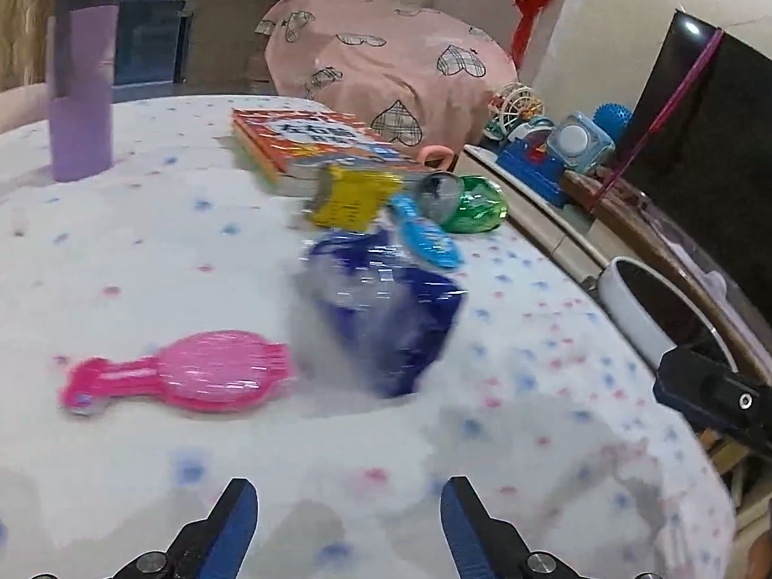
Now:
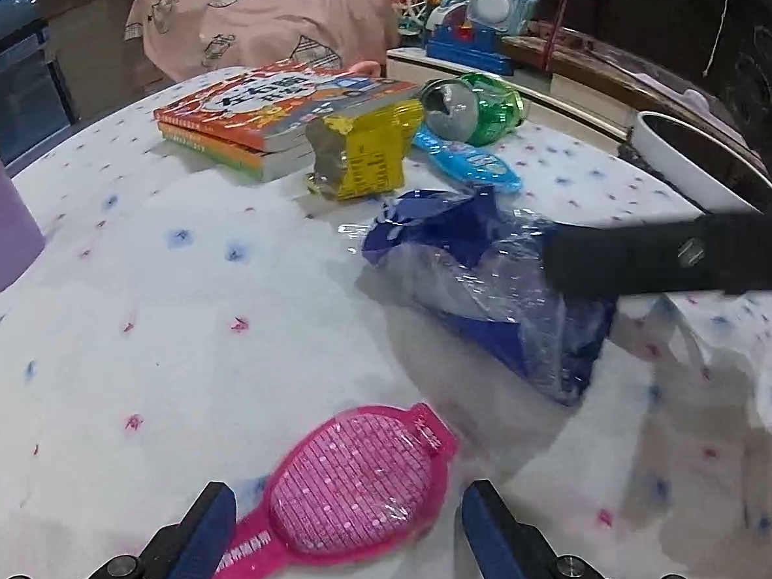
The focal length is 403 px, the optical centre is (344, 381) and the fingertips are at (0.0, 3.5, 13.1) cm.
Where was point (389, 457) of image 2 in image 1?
[243, 359]
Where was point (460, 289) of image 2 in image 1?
[335, 288]
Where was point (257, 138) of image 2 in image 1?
[286, 162]
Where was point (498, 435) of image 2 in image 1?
[328, 389]
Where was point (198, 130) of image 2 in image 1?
[254, 139]
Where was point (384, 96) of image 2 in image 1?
[391, 167]
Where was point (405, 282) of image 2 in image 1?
[314, 281]
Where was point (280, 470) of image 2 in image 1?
[175, 342]
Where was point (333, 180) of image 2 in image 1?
[316, 209]
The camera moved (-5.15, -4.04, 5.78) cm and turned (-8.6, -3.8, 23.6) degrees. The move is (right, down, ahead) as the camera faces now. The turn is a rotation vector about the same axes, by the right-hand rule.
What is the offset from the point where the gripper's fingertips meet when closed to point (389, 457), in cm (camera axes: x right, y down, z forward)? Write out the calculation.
Same point in image 1: (243, 359)
Lens distortion: small
With the camera's turn undone = (243, 359) rotated by (8.6, 3.8, -23.6) degrees = (257, 337)
Parallax in x = 257 - 389 = -132 px
Pixels from centre = 257 - 344 = -87 px
Depth = (focal length × move right - pixels from centre × move ahead) / parallax = (403 × (-5.15) - (-87) × 5.78) / (-132) = (-2075.45 - (-502.86)) / (-132) = -1572.59 / (-132) = 11.9 cm
Right of the camera = (x - centre x) × depth / focal length = (389 - 344) × 11.9 / 403 = 1.3 cm
Down from the camera = (y - centre y) × depth / focal length = (457 - 381) × 11.9 / 403 = 2.2 cm
Offset = (right, down, depth) - fingertips = (1.3, 2.2, 11.9) - (0.0, 3.5, 13.1) = (1.3, -1.3, -1.2) cm
Between the fingers? maybe
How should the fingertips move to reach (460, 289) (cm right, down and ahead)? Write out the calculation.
Same point in image 1: (335, 288)
Lens distortion: small
With the camera's turn undone = (335, 288) rotated by (8.6, 3.8, -23.6) degrees = (310, 230)
Parallax in x = 310 - 460 = -150 px
Pixels from centre = 310 - 344 = -34 px
Depth = (focal length × move right - pixels from centre × move ahead) / parallax = (403 × (-5.15) - (-34) × 5.78) / (-150) = (-2075.45 - (-196.52)) / (-150) = -1878.93 / (-150) = 12.5 cm
Right of the camera ≈ 3.8 cm
Down from the camera ≈ -3.0 cm
Offset = (right, down, depth) - fingertips = (3.8, -3.0, 12.5) - (0.0, 3.5, 13.1) = (3.8, -6.5, -0.6) cm
Between the fingers? no
